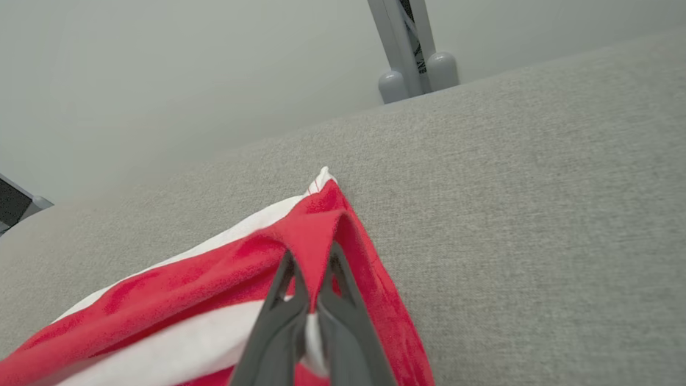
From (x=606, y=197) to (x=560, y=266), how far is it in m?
0.041

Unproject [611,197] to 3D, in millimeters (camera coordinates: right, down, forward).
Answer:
(116, 2, 165)

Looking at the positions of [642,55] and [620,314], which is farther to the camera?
[642,55]

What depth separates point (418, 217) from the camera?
200 millimetres

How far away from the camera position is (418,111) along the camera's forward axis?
274mm

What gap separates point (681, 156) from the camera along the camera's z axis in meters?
0.165

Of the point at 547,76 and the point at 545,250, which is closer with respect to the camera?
the point at 545,250

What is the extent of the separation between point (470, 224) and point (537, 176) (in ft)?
0.139

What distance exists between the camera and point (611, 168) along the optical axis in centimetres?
17.5

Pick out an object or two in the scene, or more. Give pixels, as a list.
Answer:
- grey post (404, 73)

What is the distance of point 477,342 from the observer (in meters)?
0.146

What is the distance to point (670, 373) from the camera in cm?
11.8

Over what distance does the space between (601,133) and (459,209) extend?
0.263 ft

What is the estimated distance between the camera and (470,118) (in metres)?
0.244

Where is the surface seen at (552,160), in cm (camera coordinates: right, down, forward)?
(10.5, -1.6, 19.2)

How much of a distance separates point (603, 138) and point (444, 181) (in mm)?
78

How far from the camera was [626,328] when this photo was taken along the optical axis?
0.429ft
